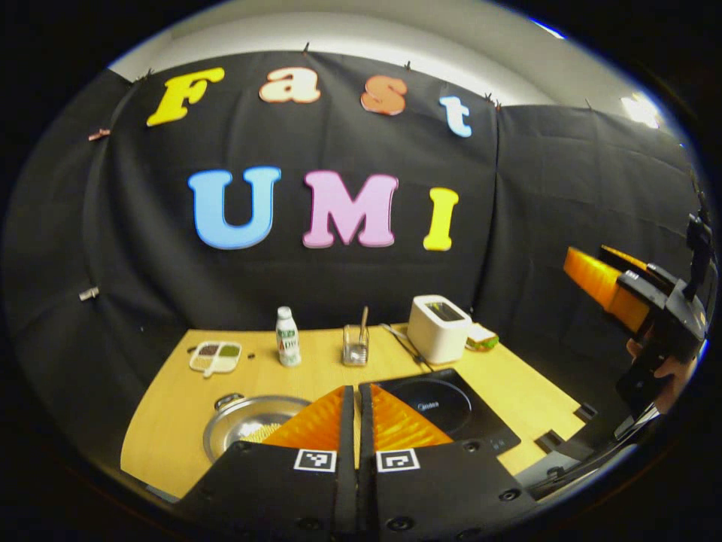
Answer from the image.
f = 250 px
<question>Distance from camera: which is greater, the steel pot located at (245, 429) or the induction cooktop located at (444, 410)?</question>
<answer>the induction cooktop</answer>
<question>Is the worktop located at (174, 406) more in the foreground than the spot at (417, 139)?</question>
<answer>yes</answer>
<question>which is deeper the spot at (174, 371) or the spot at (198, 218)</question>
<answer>the spot at (198, 218)</answer>
